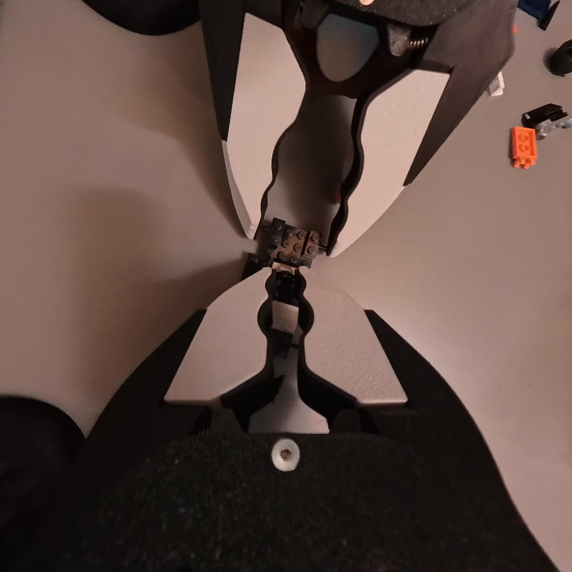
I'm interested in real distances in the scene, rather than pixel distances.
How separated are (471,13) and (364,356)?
0.370ft

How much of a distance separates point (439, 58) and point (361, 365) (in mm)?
107

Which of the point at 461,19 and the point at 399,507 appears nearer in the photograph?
the point at 399,507

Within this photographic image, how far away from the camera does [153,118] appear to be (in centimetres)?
15.6

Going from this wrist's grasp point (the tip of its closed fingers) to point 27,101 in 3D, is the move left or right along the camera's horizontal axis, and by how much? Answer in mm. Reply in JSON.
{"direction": "left", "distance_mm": 160}

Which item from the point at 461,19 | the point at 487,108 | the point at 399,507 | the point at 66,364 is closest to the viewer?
the point at 399,507

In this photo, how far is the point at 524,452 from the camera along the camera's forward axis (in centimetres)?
17.2

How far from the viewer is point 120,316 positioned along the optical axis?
0.15 meters

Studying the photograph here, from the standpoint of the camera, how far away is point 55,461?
0.418ft

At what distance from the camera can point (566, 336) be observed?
18.0 cm

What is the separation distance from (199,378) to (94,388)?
4.87 inches

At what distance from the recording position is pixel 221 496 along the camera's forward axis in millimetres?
44

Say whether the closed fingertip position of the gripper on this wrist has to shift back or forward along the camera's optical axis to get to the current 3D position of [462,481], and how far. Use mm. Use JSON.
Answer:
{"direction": "back", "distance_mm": 95}

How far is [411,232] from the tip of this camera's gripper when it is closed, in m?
0.10

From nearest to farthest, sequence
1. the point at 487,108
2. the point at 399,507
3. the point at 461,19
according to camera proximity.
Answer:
the point at 399,507 < the point at 461,19 < the point at 487,108

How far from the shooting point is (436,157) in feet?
0.58

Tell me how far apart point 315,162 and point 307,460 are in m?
0.17

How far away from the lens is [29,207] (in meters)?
0.15

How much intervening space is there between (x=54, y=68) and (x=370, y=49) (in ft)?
0.63

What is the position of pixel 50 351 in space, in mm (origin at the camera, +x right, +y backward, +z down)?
(-141, -144, 39)

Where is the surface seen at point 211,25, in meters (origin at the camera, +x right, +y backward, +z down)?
(-0.026, -0.082, -0.089)

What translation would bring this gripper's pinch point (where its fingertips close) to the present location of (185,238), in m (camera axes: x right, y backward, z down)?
(-0.065, -0.011, -0.022)

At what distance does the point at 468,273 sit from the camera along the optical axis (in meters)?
0.17

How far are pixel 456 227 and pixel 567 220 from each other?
0.304 feet

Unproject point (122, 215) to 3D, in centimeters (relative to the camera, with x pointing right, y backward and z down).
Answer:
(-10.3, -15.2, -4.5)

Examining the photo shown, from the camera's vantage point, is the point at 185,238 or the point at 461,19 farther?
the point at 185,238

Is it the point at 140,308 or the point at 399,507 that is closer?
the point at 399,507
